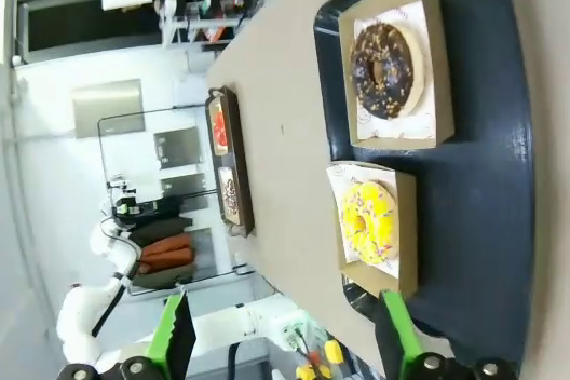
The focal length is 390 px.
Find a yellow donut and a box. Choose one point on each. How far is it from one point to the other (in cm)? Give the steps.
Yellow donut: at (366, 202), depth ≈ 40.6 cm
Box: at (407, 4), depth ≈ 29.6 cm
Gap across the image ≈ 17.2 cm
Depth gap = 40.6 − 29.6 = 11.0 cm
Distance = √(gap across the image² + depth gap²) = √(17.2² + 11.0²) = 20.4 cm
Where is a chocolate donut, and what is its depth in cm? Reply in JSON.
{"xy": [380, 53], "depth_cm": 33.6}
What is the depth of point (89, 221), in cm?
408.6
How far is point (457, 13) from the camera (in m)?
0.28
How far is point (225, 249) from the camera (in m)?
4.60
